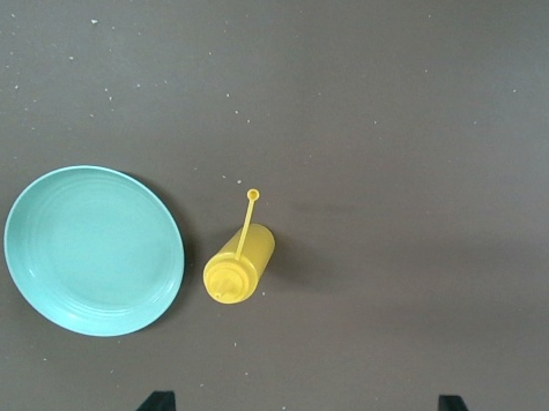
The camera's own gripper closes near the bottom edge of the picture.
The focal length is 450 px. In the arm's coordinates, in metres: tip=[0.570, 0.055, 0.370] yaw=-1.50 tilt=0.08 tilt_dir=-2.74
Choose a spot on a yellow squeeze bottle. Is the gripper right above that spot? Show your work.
Yellow squeeze bottle: pixel (238, 267)
Spot straight below the gripper: (319, 232)
Gap right in the picture ≈ -0.070 m
Gap up in the picture ≈ -0.005 m
Picture right, in the arm's axes = (cos(yaw), sin(yaw)) = (cos(-1.50), sin(-1.50)) = (0.071, -0.997)
Picture up, in the arm's axes = (-sin(yaw), cos(yaw)) = (0.997, 0.071)
Move = gap right · picture right + gap up · picture up = -0.070 · (0.071, -0.997) + (-0.005) · (0.997, 0.071) = (-0.010, 0.069) m
Target = tip + move = (0.570, 0.055) + (-0.010, 0.069) = (0.560, 0.124) m
Distance to move = √((-0.010)² + 0.069²) = 0.070 m
Lined up (within 0.02 m)? 0.070 ≥ 0.02, so no
